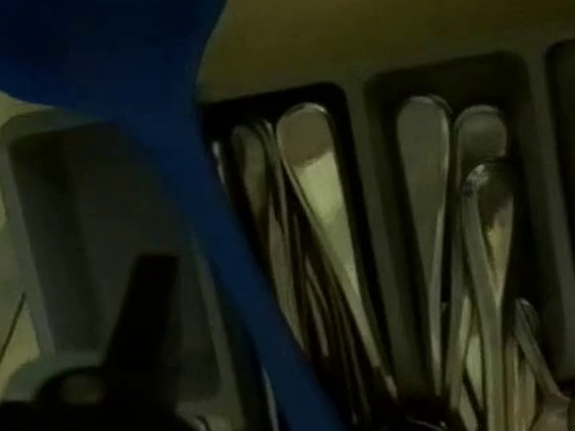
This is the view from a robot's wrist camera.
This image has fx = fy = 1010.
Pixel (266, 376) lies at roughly 0.388 meters from the camera.
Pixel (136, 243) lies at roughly 0.410 meters from the camera.
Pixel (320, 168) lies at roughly 0.363 meters from the camera.
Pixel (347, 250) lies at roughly 0.370 meters from the camera.
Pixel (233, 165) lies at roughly 0.377 meters from the camera.
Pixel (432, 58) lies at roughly 0.344 meters from the camera.
